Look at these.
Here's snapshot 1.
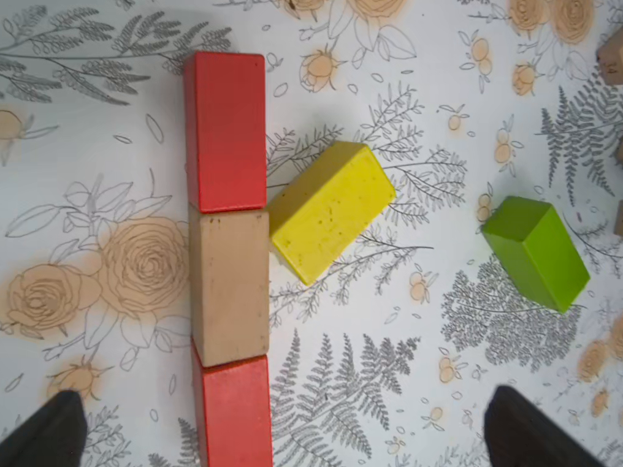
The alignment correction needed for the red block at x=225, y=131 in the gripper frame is 2.1 cm to the left and 2.9 cm up.
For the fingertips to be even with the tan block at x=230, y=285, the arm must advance 6.9 cm.
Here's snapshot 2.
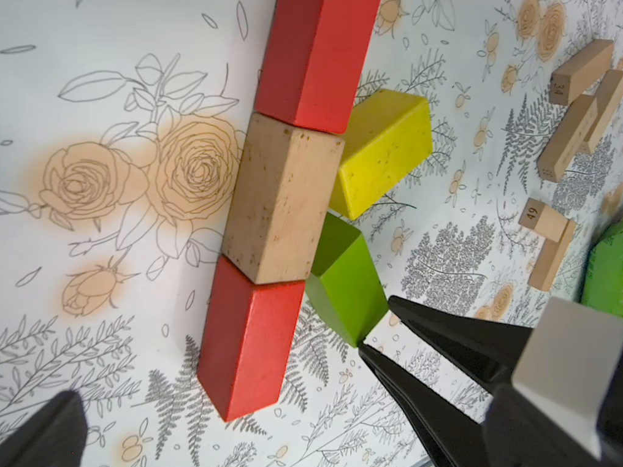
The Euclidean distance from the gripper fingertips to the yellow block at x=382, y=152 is 11.6 cm.
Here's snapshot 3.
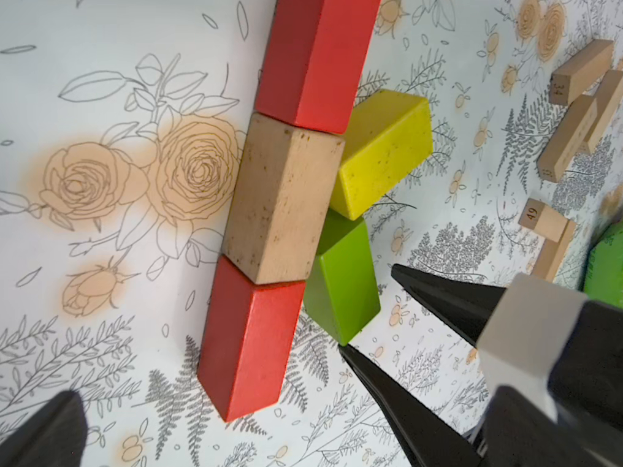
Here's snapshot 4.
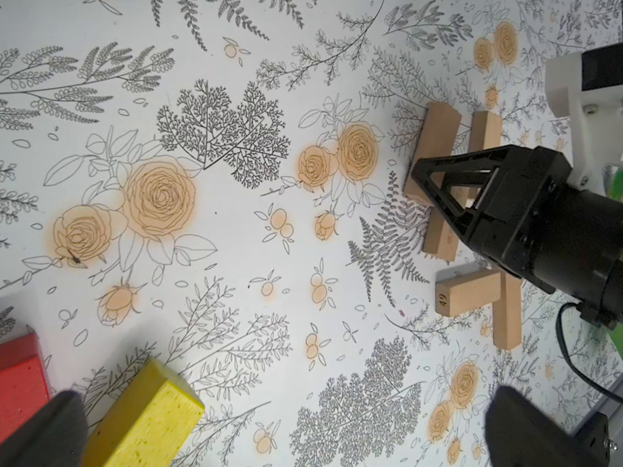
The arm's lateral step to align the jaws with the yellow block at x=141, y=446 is 6.6 cm to the left.
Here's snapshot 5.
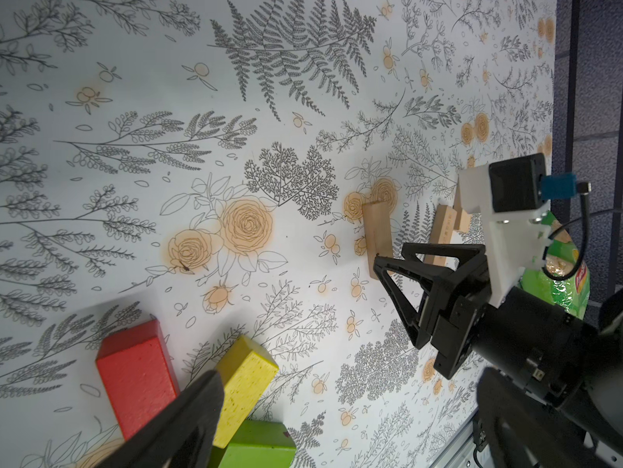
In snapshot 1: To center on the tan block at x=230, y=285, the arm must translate left.
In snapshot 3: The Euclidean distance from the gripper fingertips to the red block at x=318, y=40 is 10.9 cm.
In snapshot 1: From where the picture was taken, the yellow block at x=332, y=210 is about 18.1 cm away.
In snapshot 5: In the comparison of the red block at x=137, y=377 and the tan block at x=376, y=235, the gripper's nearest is the red block.
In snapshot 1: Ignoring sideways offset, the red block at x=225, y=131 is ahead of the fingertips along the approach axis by 8.9 cm.
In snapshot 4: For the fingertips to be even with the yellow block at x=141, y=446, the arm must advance 5.8 cm.
